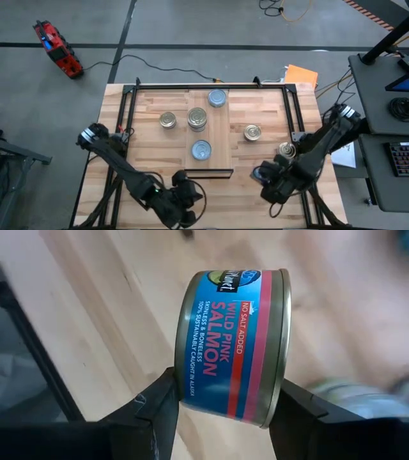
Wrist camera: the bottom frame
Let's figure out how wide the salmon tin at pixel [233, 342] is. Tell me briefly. Side to side, the width of the salmon tin at pixel [233, 342] is about 0.045 metres.
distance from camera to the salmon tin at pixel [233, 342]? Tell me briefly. The camera sees the salmon tin at pixel [233, 342] at a depth of 0.081 metres.
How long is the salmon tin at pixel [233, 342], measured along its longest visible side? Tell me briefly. In real life, the salmon tin at pixel [233, 342] is about 0.068 metres long.
